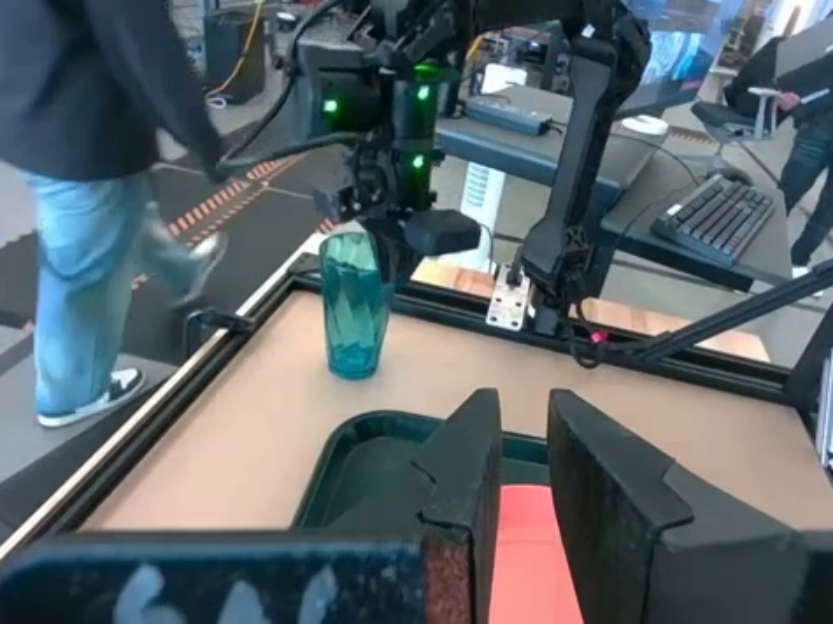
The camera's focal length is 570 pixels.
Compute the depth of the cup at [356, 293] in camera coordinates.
About 65.8cm.
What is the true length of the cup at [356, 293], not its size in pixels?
About 18.9cm.
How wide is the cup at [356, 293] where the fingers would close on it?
About 7.6cm.
